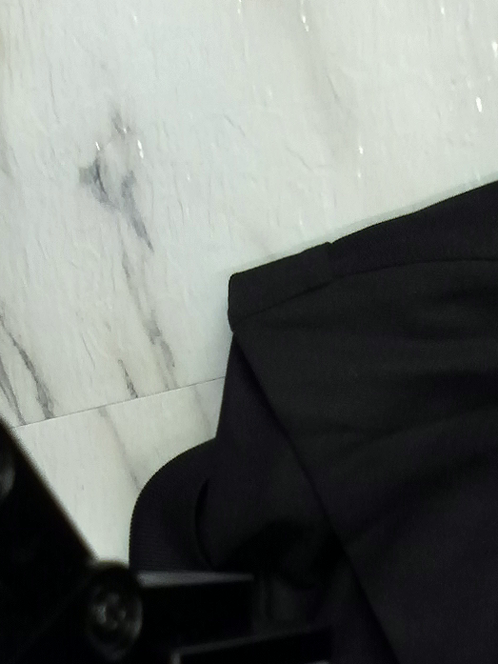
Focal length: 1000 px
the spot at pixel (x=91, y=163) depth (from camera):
37.4 cm
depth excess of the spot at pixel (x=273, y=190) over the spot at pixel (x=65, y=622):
24.6 cm
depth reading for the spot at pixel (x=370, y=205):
32.8 cm
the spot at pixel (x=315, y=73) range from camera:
33.9 cm
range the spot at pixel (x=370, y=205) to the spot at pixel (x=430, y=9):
5.9 cm
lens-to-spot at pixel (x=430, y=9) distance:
32.3 cm
